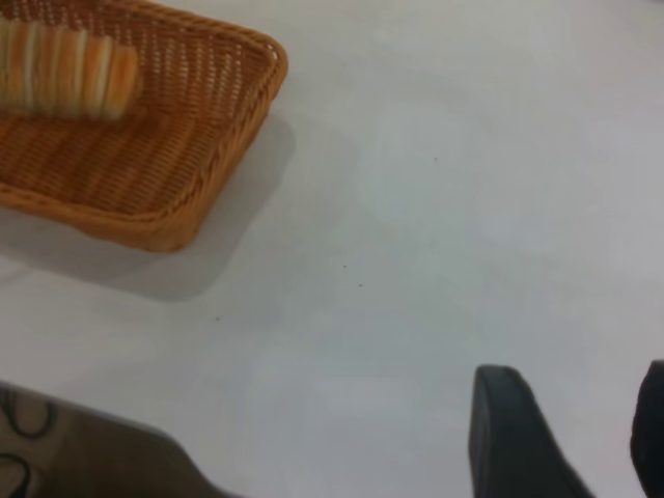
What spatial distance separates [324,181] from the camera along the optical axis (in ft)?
1.70

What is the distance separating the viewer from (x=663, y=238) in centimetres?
50.0

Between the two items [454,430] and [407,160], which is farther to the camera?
[407,160]

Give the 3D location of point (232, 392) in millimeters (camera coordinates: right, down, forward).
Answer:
(-63, 93, 426)

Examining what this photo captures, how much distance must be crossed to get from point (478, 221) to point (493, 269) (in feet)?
0.14

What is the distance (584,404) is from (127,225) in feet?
1.06

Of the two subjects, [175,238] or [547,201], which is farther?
[547,201]

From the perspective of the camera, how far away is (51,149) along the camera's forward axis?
0.51 m

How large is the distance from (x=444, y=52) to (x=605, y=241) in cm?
23.4

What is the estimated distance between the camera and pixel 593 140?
0.55m

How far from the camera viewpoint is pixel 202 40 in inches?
19.34

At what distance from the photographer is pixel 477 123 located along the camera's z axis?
0.56m

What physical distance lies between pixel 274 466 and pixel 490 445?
12.86 inches

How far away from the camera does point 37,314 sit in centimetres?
45.1

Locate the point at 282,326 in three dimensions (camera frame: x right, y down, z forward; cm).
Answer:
(-3.1, 5.2, 45.2)

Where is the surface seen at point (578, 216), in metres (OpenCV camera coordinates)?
(0.201, -0.031, 0.508)

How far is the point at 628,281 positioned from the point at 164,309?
1.132ft

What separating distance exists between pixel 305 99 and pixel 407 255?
18.0cm

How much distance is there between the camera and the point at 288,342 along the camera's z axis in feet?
1.46

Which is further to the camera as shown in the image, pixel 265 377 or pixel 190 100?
pixel 190 100

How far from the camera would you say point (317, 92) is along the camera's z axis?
0.57m
